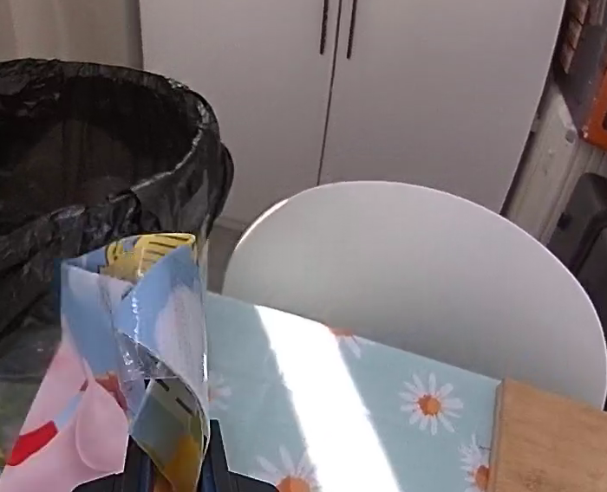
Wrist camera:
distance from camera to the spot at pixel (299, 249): 503 millimeters
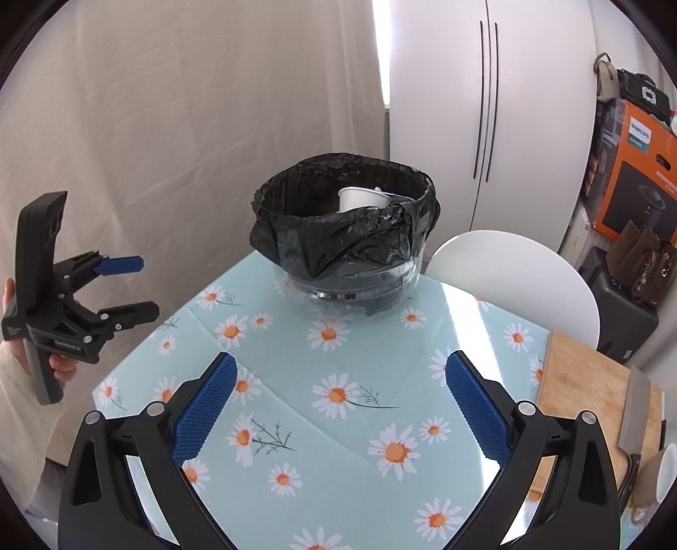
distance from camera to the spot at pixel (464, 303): 400 millimeters
